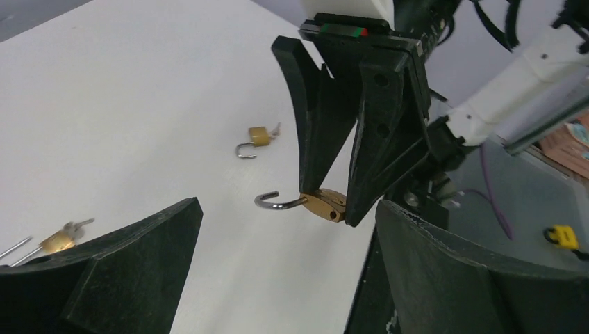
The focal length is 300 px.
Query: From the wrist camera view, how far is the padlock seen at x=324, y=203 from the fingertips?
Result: 7.5 centimetres.
